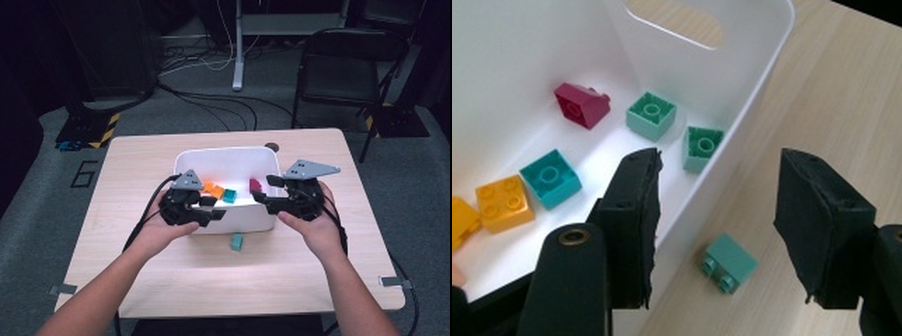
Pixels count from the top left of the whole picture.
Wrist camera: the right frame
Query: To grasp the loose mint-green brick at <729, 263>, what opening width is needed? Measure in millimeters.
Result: About 32mm, judging by the image.
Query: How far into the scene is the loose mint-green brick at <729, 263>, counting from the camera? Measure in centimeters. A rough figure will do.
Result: The camera is 24cm from the loose mint-green brick at <729, 263>.
